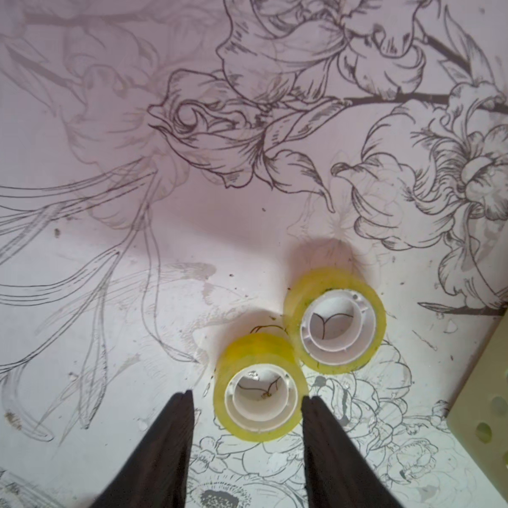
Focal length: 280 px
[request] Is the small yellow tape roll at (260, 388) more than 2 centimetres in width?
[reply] Yes.
